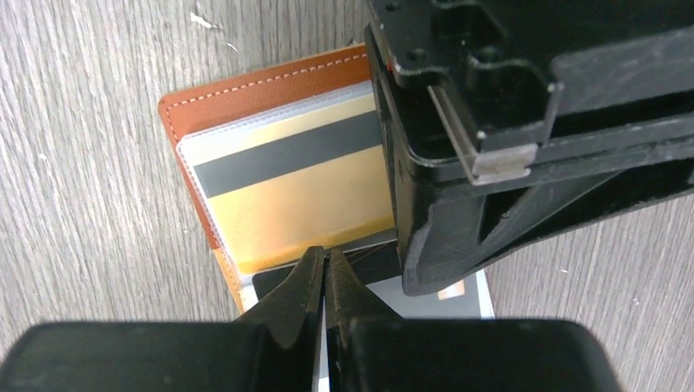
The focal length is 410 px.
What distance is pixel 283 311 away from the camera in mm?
84

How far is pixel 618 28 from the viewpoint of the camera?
0.187 ft

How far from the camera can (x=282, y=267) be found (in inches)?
6.13

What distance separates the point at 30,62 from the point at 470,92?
138 millimetres

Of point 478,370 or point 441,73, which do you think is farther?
point 441,73

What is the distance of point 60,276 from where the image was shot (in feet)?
0.49

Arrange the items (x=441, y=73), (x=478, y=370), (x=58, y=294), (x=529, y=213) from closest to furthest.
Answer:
(x=478, y=370)
(x=441, y=73)
(x=529, y=213)
(x=58, y=294)

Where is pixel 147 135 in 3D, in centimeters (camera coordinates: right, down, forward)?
(-6.9, -2.1, 13.8)

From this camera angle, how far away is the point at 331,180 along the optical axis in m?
0.15

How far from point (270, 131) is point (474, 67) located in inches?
3.61

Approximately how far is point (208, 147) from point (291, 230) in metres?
0.04

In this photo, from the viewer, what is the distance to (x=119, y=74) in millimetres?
131

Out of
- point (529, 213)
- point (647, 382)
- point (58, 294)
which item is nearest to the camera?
point (529, 213)

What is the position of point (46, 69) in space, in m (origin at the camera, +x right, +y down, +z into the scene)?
(-0.097, -0.041, 0.127)

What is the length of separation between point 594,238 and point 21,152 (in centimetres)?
23.1

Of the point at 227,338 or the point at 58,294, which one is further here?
the point at 58,294

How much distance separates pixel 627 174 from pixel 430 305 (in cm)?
9.7

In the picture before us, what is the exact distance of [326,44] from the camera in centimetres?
14.0

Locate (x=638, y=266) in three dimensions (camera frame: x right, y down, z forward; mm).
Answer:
(138, 34, 195)

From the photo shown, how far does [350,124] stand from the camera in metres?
0.14

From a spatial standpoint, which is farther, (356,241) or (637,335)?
(637,335)

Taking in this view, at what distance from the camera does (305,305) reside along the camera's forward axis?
3.48 inches

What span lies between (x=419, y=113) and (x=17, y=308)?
17.0 cm
